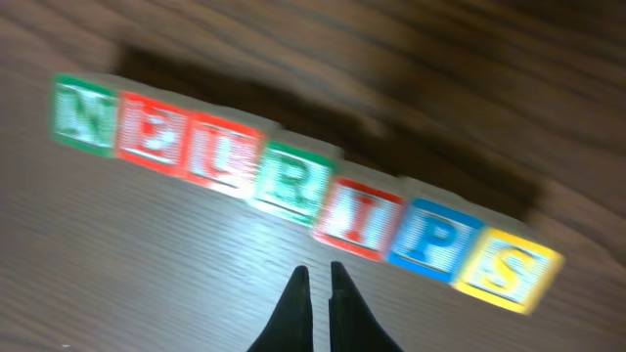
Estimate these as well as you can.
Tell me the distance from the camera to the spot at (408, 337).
~6.7 inches.
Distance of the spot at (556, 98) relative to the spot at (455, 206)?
~2.6 inches.
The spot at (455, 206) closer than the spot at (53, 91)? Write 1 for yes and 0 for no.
1
